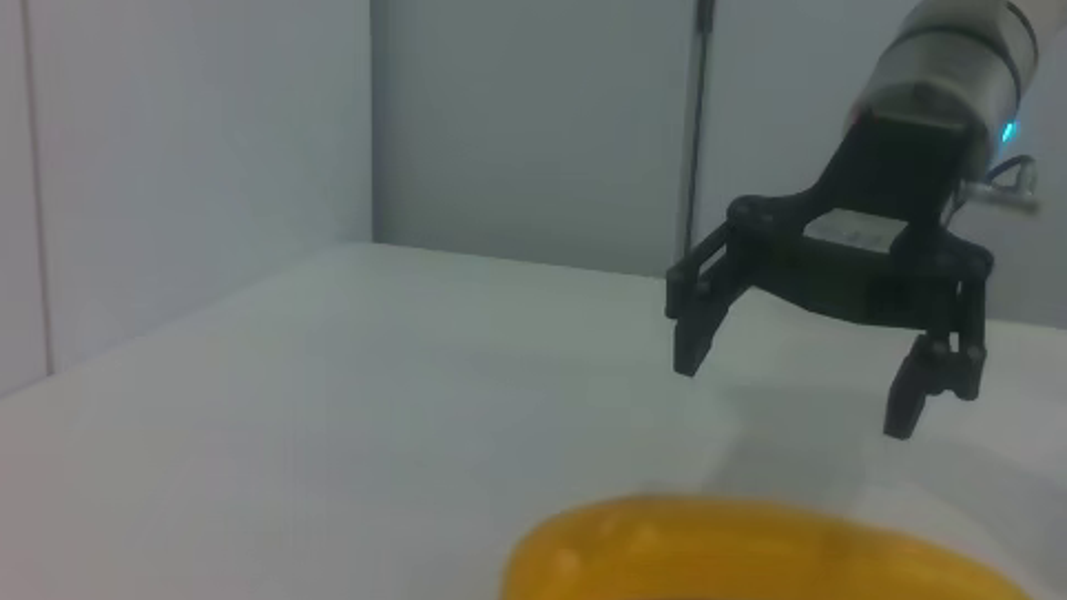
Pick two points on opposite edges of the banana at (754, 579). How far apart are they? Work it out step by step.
True span ≈ 17.7 cm
Edge pixels: (499, 596), (983, 564)
Span in pixels = √((983 - 499)² + (596 - 564)²) = 485 px
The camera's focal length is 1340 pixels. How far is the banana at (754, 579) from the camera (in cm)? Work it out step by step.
Depth = focal length · true span / span in pixels = 1340 · 17.7 / 485 = 48.9 cm
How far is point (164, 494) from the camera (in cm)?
59.9
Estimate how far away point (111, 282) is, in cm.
77.2
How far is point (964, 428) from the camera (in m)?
0.698
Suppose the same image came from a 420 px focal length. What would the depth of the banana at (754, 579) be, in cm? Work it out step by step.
Depth = focal length · true span / span in pixels = 420 · 17.7 / 485 = 15.3 cm
